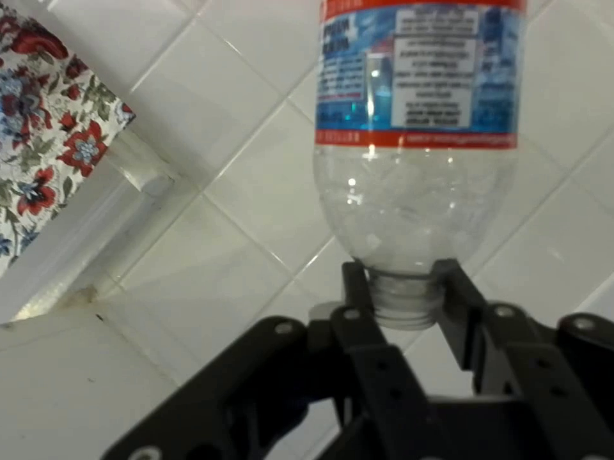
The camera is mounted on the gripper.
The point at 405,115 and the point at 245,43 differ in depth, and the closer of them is the point at 405,115.
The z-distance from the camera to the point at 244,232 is 0.406 m.
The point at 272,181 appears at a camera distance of 0.404 m.
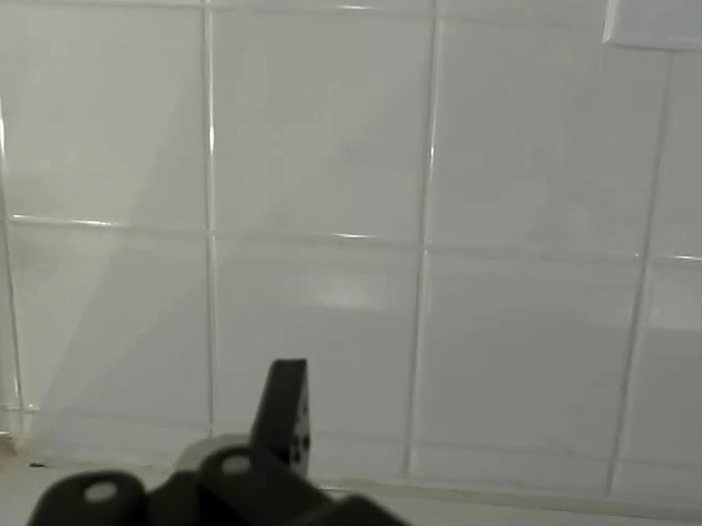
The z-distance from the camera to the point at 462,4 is 0.347 m.
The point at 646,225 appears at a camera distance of 0.366 m.
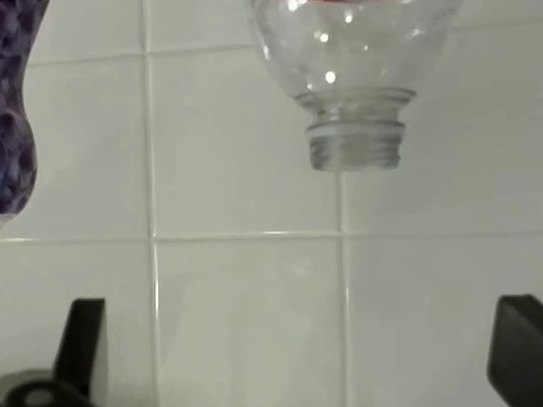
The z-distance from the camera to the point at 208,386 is 0.415 m.
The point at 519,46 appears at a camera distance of 0.392 m.
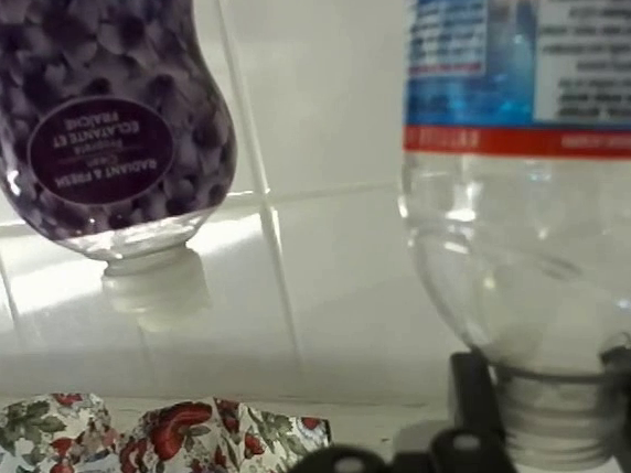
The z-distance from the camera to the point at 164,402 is 0.491 m.
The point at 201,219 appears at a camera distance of 0.245 m.
